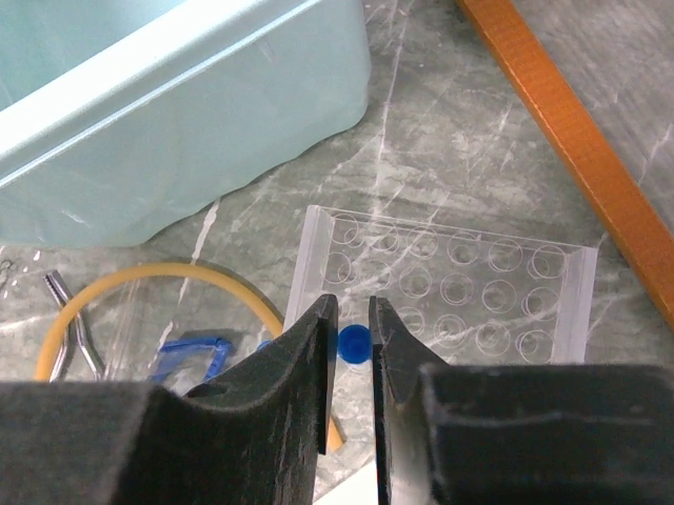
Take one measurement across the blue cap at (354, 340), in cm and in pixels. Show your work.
True size ≈ 1.3 cm
Edge pixels: (354, 324), (354, 363)
Size in the image = 363 − 324 = 39 px
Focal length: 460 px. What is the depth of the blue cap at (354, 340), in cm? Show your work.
Distance = focal length × true size ÷ size in the image = 460 × 1.3 ÷ 39 = 15.3 cm
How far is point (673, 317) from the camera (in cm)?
19.8
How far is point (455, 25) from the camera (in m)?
0.256
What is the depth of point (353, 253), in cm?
24.8
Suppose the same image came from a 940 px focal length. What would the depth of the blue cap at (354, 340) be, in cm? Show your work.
Distance = focal length × true size ÷ size in the image = 940 × 1.3 ÷ 39 = 31.3 cm
